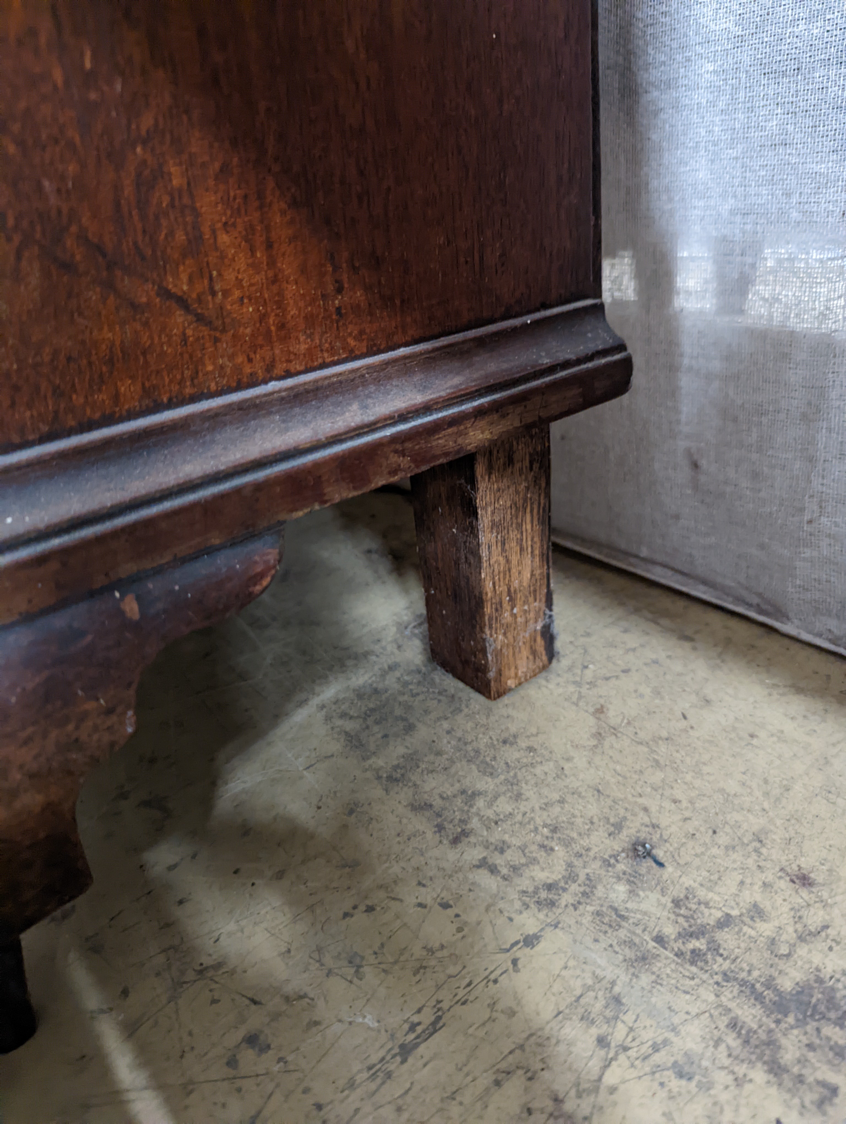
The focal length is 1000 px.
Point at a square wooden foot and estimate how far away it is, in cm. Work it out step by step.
Location: (488, 562)
Opposite edges: (488, 697), (490, 445)
Apparent size = sqrt((490 - 488)**2 + (697 - 445)**2) = 252 px
True size ~ 11.5 cm
Depth = focal length * true size / apparent size = 1000 * 11.5 / 252 = 45.6 cm
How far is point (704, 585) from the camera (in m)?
0.533
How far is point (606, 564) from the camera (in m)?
0.578
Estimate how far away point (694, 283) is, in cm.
48.0
